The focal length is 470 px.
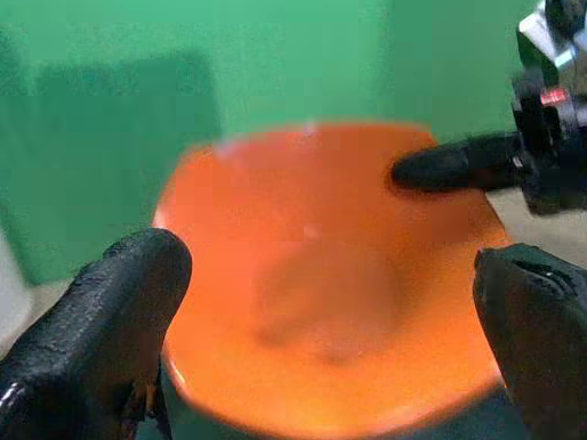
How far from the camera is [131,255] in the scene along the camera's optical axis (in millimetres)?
83

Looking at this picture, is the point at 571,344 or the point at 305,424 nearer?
the point at 571,344

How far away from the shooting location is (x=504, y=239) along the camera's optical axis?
0.729ft

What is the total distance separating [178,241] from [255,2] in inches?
12.10

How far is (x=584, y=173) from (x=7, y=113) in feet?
1.216

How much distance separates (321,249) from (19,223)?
259 mm

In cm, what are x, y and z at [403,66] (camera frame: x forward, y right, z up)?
(42.0, 9.9, 13.8)

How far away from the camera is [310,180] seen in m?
0.299

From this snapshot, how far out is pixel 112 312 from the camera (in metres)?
0.067

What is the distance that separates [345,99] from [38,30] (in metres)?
0.246

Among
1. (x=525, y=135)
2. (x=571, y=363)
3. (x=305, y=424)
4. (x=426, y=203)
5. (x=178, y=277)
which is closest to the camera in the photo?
(x=571, y=363)

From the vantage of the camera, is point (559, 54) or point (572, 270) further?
point (559, 54)

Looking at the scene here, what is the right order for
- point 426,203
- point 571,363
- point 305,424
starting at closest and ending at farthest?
1. point 571,363
2. point 305,424
3. point 426,203

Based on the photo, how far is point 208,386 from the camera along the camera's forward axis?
17.6cm

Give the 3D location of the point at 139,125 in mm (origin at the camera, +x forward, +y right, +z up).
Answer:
(375, -124, 76)

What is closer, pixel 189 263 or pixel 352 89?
pixel 189 263

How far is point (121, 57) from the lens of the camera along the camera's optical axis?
0.346 metres

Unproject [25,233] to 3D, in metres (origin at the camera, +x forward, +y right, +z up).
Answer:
(0.388, -0.226, -0.011)

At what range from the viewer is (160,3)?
337 millimetres

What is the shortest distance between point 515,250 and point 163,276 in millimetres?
68

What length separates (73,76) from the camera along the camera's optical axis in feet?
1.124

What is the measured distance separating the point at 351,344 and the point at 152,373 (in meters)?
0.186

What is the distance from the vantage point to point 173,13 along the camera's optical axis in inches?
13.49
